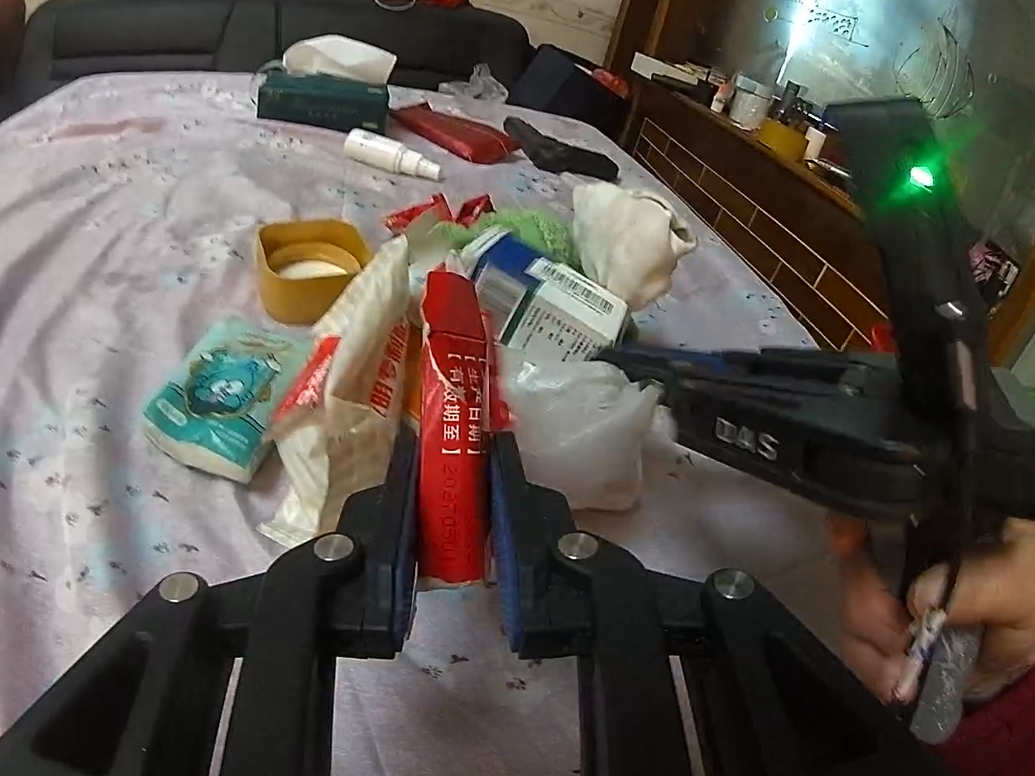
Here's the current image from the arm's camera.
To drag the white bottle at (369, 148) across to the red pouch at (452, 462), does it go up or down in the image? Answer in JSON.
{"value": "down"}
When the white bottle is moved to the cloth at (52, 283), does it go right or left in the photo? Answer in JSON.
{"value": "left"}
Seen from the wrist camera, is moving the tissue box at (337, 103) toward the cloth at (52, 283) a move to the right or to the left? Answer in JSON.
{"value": "left"}
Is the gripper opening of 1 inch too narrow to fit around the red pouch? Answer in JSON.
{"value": false}
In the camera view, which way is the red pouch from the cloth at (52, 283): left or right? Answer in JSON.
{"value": "right"}
